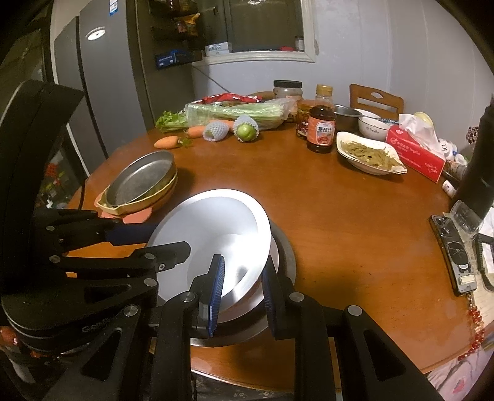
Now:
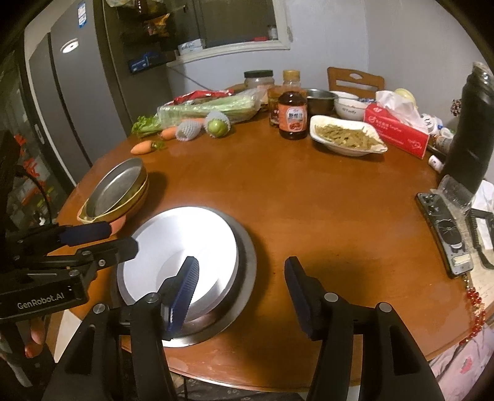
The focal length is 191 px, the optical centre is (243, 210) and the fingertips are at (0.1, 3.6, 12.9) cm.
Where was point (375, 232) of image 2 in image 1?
[394, 248]
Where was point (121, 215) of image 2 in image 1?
[147, 206]
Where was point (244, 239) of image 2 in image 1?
[283, 242]
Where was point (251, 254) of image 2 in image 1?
[291, 258]
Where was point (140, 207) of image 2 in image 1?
[166, 200]
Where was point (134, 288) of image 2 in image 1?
[164, 288]
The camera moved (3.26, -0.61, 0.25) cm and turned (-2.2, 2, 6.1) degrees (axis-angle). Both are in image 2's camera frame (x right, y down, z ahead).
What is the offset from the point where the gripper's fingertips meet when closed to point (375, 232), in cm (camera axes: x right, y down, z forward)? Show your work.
Match in image 1: (394, 248)
Lens distortion: too large to triangulate
Estimated depth ≈ 19.9 cm
Right of the camera ≈ 16.7 cm
Down from the camera ≈ 2.7 cm
Offset = (right, down, depth) − fingertips = (16.7, 2.7, 19.9) − (0.1, 3.6, 12.9) = (16.6, -0.9, 7.0) cm
If I closed now, would that point be between the fingertips? no
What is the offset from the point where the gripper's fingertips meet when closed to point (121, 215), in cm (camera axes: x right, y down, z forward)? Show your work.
Match in image 1: (147, 206)
Lens distortion: too large to triangulate
Estimated depth ≈ 23.0 cm
Right of the camera ≈ -17.3 cm
Down from the camera ≈ 0.6 cm
Offset = (right, down, depth) − fingertips = (-17.3, 0.6, 23.0) − (0.1, 3.6, 12.9) = (-17.4, -3.0, 10.1) cm
If I closed now, would that point be between the fingertips? no
